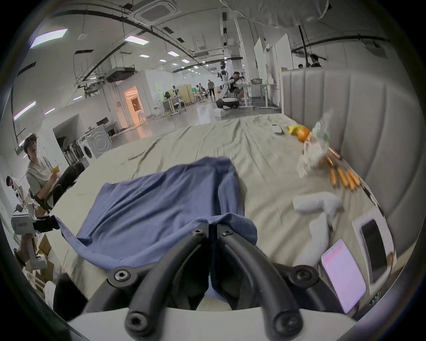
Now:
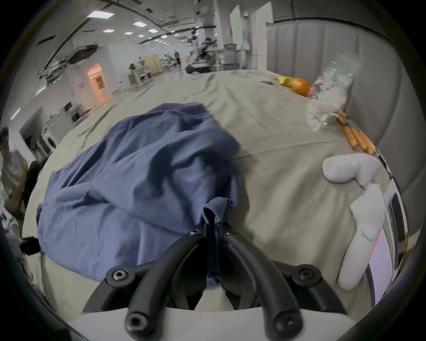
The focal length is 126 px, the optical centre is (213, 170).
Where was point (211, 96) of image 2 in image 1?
[236, 148]
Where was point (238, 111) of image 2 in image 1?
[251, 164]
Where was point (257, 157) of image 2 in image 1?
[254, 196]
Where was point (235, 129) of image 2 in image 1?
[246, 178]
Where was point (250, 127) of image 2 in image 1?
[255, 177]
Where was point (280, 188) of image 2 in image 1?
[262, 213]
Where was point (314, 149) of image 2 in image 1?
[293, 191]
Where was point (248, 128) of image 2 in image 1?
[253, 178]
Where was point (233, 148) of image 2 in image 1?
[240, 191]
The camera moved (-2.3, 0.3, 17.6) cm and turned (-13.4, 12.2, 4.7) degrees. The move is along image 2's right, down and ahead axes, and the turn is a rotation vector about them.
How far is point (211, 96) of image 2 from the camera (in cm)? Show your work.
In image 1: (236, 148)
Lens distortion: too large to triangulate
Estimated depth ≈ 34.6 cm
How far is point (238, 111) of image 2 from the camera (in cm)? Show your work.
In image 1: (251, 164)
Lens distortion: too large to triangulate
Estimated depth ≈ 26.7 cm
